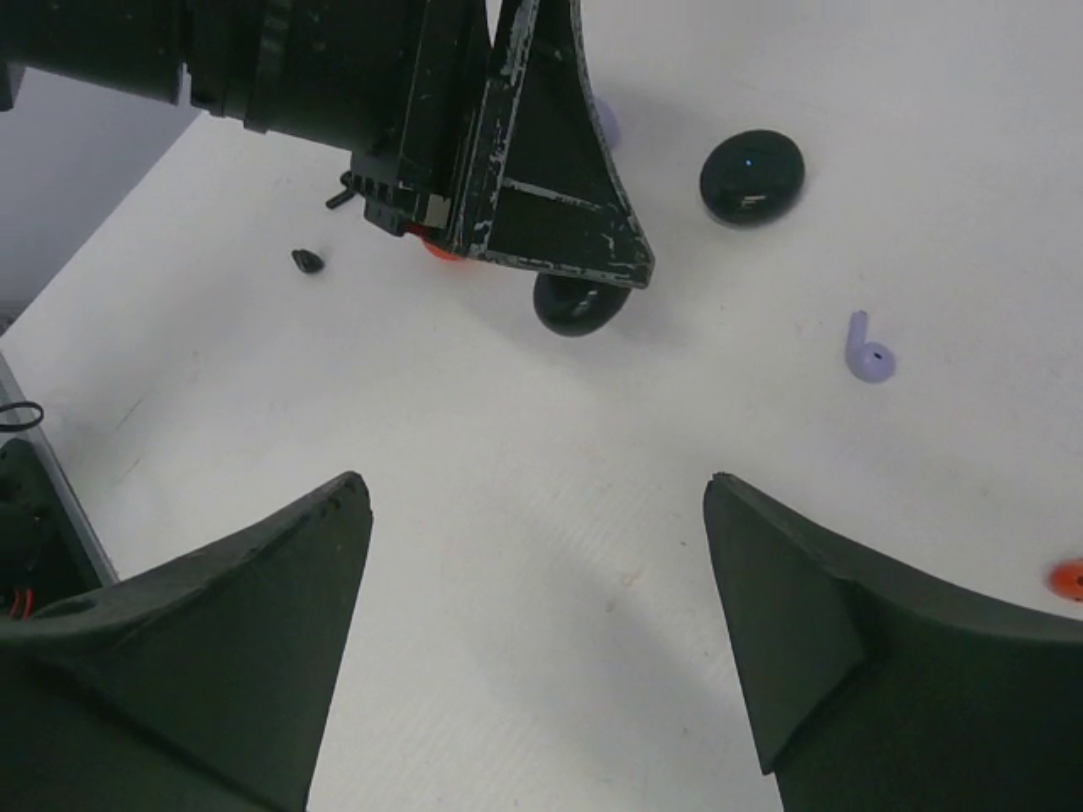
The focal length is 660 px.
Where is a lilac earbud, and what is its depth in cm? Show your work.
Location: (870, 359)
Opposite edges: (849, 328), (882, 379)
Span in the image = sqrt((882 - 849)**2 + (379 - 328)**2) = 61 px
Physical span ~ 2.6 cm
Distance from the camera = focal length * physical span / span in the image = 660 * 2.6 / 61 = 28.1 cm
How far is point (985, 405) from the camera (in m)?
0.252
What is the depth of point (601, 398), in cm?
31.7
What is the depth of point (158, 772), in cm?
7.1
